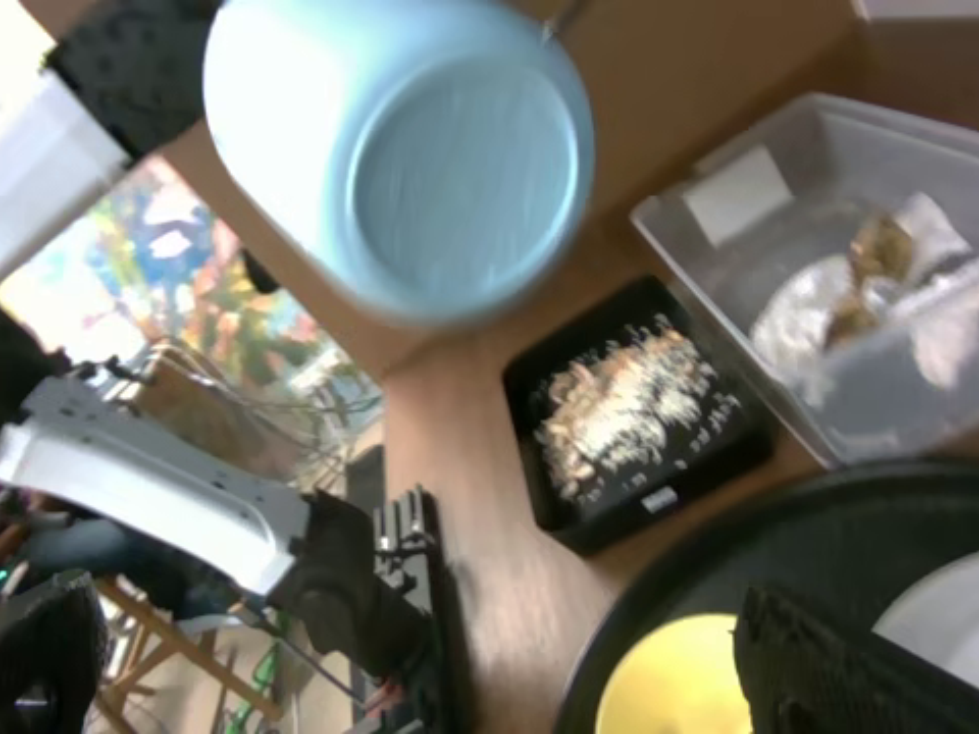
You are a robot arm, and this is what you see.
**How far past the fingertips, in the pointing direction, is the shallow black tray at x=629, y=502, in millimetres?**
about 324 mm

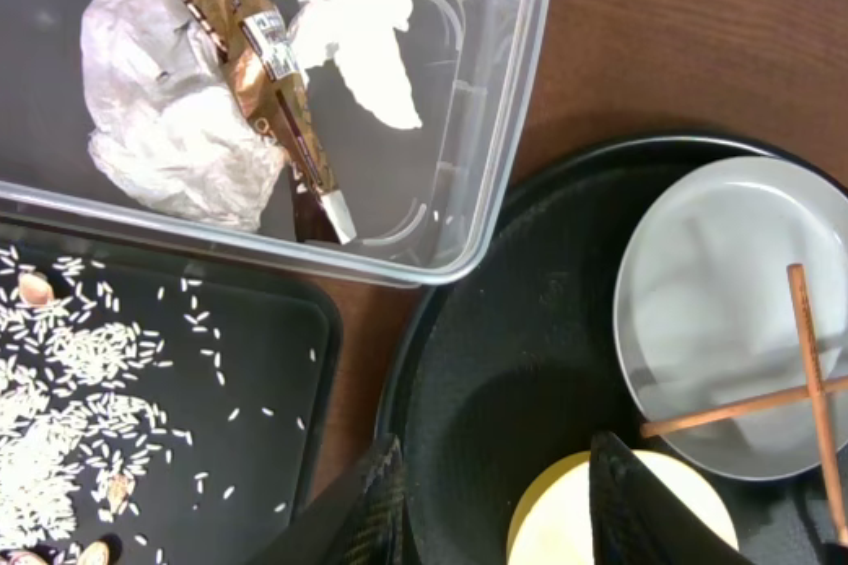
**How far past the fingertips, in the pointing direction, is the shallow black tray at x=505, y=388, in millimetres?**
about 164 mm

